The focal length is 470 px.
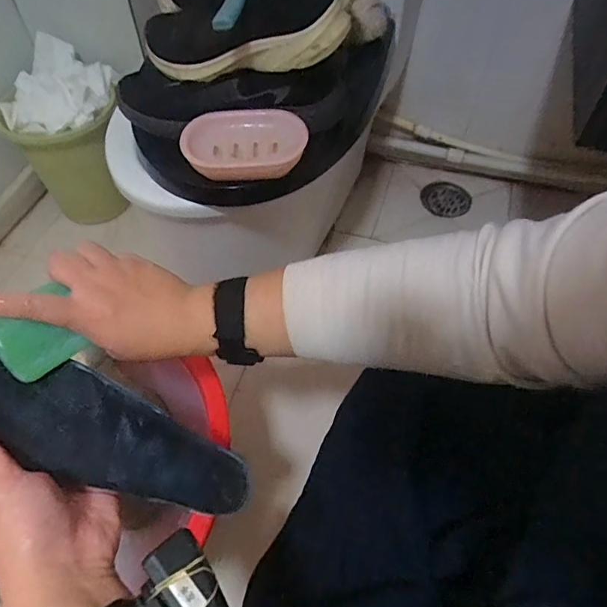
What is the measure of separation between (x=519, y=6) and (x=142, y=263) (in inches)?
37.90

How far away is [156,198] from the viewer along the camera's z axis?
60.1 centimetres

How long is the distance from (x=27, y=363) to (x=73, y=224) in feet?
2.94

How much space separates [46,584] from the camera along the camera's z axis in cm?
25.4

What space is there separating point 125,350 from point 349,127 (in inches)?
17.20

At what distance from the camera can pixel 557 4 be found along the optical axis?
3.153 ft

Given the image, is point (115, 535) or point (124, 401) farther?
point (124, 401)

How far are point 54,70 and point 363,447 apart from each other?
3.277 feet

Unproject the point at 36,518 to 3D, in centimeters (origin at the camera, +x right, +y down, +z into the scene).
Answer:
(-15.5, 12.4, 26.8)

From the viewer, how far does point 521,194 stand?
1165 mm

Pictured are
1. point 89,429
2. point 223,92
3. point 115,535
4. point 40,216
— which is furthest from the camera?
point 40,216

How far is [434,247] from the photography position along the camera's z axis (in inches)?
13.84

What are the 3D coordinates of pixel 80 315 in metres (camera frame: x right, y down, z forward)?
(-0.168, 0.009, 0.345)

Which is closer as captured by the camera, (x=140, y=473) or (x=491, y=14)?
(x=140, y=473)

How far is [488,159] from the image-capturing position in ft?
3.79

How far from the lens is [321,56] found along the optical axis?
0.50 meters

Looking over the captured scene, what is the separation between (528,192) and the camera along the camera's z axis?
3.812 ft

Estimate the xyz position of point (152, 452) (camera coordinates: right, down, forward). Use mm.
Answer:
(-116, 113, 356)

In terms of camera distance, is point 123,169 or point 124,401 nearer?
point 124,401

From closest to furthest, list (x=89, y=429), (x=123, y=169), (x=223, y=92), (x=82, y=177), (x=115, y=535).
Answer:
(x=115, y=535) < (x=89, y=429) < (x=223, y=92) < (x=123, y=169) < (x=82, y=177)

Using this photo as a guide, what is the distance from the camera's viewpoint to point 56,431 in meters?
0.33

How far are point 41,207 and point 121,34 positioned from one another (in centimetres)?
42.8

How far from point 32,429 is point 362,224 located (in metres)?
0.90
